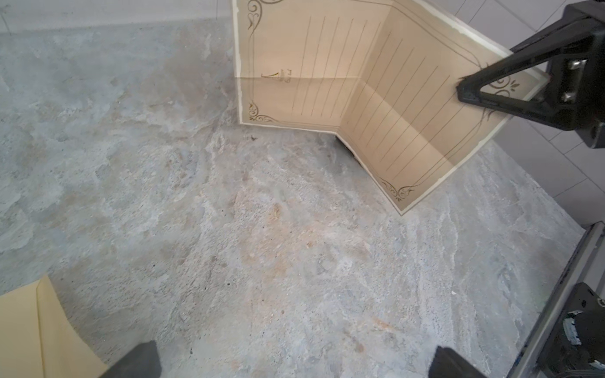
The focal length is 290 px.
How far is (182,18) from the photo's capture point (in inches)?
21.85

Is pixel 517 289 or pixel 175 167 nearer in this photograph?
pixel 175 167

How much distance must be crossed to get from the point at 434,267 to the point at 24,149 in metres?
0.538

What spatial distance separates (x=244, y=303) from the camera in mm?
316

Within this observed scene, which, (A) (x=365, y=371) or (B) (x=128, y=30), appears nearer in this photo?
(A) (x=365, y=371)

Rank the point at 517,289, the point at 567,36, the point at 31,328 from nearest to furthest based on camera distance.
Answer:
the point at 567,36 < the point at 31,328 < the point at 517,289

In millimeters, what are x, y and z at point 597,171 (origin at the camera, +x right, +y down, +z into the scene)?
(594, -34, 604)

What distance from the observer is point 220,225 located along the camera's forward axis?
13.86 inches

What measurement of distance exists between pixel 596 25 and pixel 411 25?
0.384 feet

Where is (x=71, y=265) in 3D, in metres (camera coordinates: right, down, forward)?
(-0.228, 0.070, 0.282)

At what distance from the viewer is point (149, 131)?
0.389m

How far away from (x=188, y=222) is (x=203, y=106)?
18.6cm

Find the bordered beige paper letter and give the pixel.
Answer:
(320, 61)

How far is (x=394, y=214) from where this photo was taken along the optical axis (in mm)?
452

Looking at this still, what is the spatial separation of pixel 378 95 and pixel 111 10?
47.1cm

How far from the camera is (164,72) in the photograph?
45.2 cm

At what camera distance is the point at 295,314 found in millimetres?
327

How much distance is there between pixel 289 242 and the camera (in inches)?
14.60
